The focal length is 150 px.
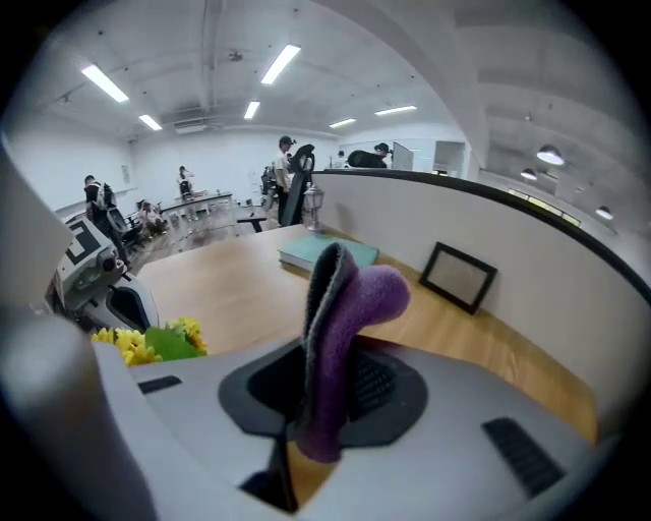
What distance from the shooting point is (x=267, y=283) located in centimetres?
34.9

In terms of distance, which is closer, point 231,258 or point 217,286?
point 217,286

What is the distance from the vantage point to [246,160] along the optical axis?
13.646 ft

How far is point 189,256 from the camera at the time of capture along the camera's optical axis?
0.442 metres

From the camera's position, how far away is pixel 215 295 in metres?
0.300

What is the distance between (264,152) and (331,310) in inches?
233.11

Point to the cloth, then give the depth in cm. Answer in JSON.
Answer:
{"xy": [341, 325], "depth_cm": 7.9}

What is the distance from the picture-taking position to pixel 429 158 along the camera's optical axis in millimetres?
3327

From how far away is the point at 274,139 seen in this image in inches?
170.76

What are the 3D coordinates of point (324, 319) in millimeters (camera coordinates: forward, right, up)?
(83, 0, -35)

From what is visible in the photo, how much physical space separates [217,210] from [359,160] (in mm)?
5157

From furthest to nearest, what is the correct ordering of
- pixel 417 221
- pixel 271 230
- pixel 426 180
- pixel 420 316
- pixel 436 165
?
pixel 436 165 > pixel 271 230 > pixel 417 221 > pixel 426 180 > pixel 420 316

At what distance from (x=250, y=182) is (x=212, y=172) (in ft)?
4.186

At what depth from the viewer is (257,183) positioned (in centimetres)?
464.0

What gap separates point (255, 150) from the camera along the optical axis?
417.6cm

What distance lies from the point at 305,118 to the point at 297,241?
6063 mm

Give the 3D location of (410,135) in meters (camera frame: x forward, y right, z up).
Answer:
(3.424, 2.482, 3.525)

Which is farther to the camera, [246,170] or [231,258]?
[246,170]
